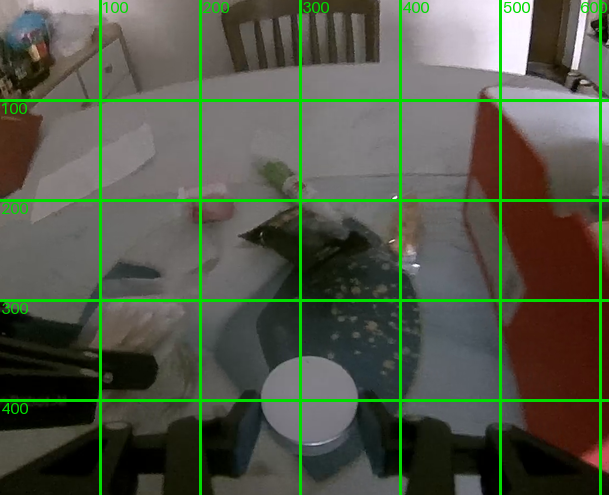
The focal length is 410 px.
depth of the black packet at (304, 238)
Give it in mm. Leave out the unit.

257

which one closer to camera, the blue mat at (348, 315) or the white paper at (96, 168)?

blue mat

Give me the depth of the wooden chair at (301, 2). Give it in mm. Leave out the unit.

1013

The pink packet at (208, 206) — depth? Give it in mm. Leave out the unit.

319

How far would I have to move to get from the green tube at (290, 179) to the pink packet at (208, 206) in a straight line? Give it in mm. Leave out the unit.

69

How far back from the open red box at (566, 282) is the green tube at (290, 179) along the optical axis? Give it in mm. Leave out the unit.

181

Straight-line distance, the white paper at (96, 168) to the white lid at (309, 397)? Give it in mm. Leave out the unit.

421

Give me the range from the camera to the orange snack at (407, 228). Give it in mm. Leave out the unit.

275

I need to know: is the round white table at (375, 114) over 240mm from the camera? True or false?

True.

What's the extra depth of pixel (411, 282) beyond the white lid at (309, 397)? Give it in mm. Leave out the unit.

130

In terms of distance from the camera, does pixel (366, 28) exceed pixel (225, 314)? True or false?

True.

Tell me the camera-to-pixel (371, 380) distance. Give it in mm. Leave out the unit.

214

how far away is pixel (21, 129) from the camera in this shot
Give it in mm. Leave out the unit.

530

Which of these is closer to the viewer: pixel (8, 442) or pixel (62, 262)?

pixel (8, 442)

